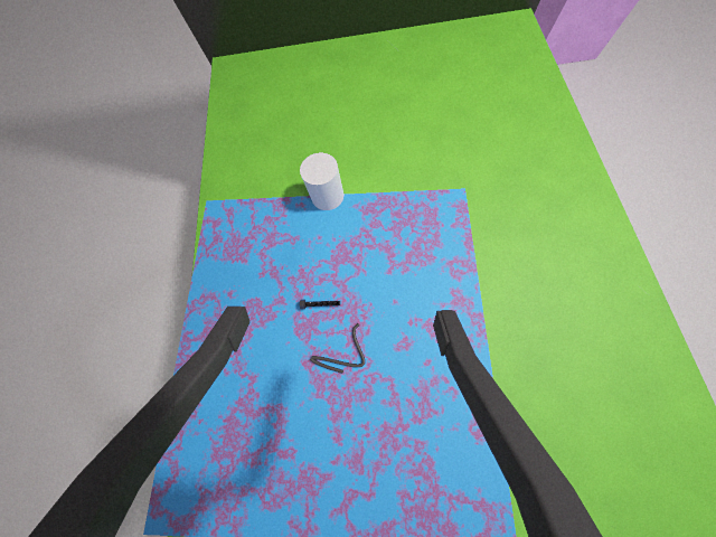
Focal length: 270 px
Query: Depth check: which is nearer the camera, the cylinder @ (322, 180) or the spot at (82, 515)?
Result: The spot at (82, 515).
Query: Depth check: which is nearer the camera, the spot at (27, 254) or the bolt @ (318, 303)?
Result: The bolt @ (318, 303).
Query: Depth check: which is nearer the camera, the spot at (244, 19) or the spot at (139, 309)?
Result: The spot at (244, 19).
